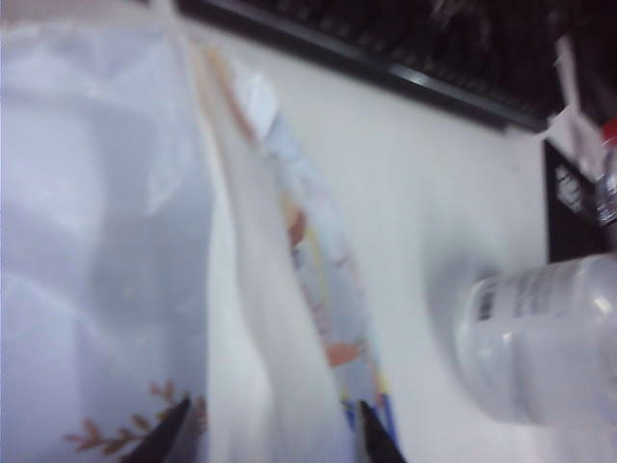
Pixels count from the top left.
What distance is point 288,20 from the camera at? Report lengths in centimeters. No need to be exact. 20
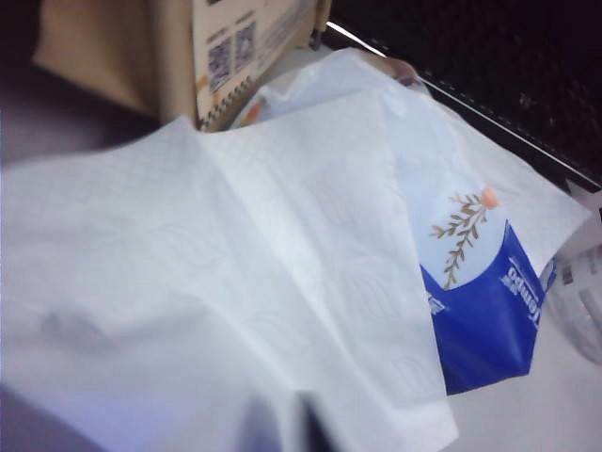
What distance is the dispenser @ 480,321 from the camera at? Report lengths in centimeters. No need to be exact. 18
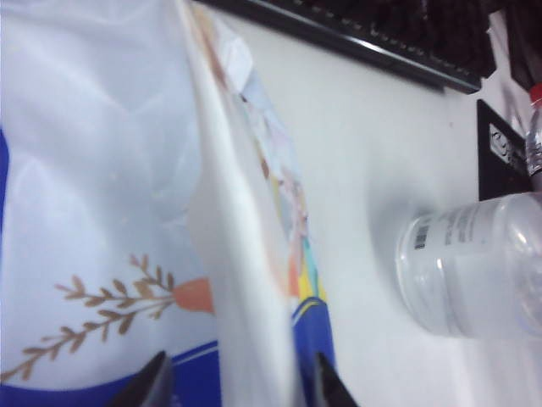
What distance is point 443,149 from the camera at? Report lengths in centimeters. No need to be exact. 33
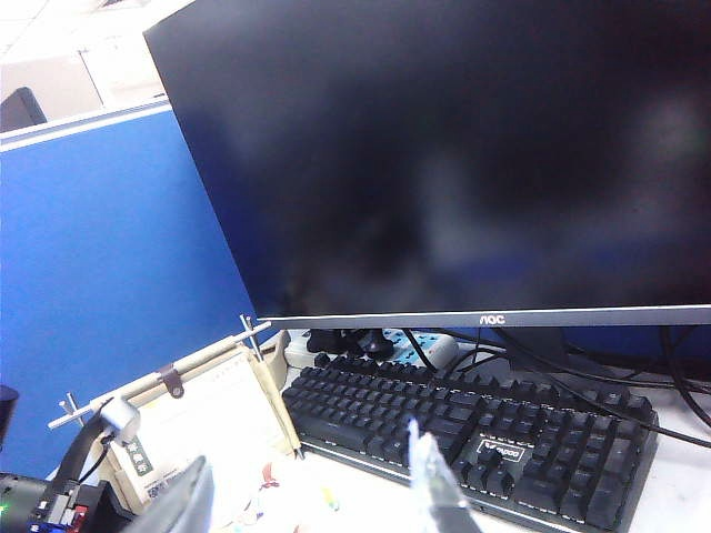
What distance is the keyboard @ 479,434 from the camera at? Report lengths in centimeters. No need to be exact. 48
